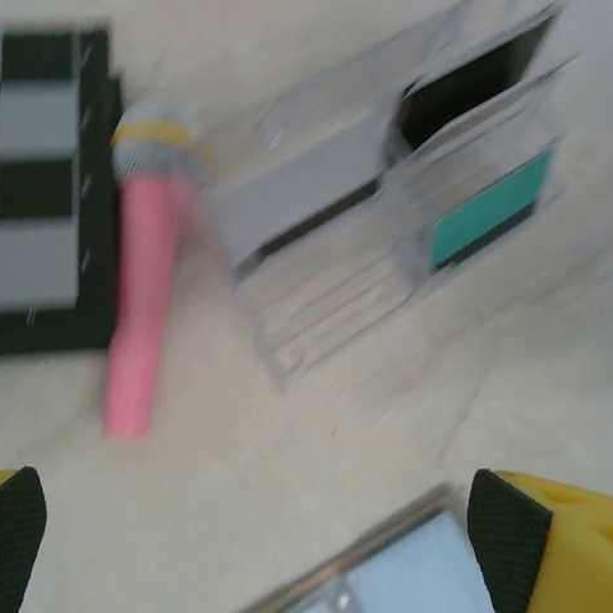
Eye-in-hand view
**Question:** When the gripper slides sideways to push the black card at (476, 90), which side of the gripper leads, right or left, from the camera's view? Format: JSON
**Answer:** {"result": "right"}

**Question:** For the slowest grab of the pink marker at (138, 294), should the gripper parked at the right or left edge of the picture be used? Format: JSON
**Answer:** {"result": "right"}

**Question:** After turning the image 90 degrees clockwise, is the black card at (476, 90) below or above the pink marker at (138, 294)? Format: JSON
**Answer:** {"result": "below"}

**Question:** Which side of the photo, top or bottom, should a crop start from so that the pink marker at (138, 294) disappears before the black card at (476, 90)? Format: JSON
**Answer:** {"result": "bottom"}

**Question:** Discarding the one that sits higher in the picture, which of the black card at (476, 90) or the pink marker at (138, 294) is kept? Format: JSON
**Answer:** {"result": "the pink marker"}

